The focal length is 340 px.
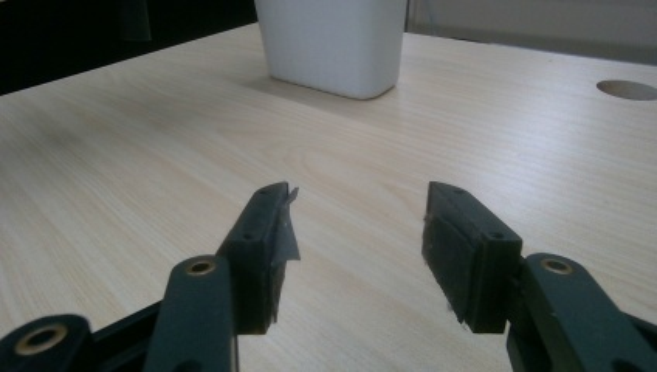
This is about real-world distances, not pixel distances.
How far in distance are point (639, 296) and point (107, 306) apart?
24.5cm

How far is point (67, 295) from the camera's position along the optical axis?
0.544 feet

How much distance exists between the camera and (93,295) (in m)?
0.165

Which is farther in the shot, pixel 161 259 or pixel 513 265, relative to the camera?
pixel 161 259

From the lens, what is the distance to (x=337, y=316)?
150 mm

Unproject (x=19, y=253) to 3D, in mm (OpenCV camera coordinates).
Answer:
(-175, 38, 190)

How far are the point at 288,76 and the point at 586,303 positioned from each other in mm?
342

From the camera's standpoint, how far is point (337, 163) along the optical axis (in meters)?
0.242

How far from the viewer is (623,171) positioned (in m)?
0.219

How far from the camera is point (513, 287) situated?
7.0 centimetres

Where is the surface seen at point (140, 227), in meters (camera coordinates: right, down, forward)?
(-0.113, 0.025, 0.201)

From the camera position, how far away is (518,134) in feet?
0.860

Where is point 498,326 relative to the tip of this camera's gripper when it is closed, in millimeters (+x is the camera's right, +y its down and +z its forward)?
(29, 25, -38)

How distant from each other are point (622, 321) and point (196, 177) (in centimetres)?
23.3

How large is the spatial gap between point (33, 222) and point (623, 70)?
534 millimetres

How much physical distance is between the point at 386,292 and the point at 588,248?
0.356 ft

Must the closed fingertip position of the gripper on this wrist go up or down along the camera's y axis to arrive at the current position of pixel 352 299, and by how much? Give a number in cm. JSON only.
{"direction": "down", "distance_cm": 4.7}

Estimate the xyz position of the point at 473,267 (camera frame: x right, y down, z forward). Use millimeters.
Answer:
(32, 18, 73)

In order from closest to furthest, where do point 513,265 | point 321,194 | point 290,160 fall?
point 513,265
point 321,194
point 290,160

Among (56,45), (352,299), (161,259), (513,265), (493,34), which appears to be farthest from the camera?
(493,34)

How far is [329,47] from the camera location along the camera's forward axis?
0.995ft

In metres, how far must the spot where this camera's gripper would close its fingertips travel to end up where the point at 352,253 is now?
0.071

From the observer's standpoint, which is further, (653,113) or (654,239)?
(653,113)

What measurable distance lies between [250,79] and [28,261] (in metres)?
0.264

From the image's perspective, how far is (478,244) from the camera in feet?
0.234

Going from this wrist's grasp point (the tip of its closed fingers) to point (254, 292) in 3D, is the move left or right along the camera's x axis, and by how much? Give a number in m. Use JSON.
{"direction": "left", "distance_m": 0.024}

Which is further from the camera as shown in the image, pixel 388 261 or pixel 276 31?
pixel 276 31
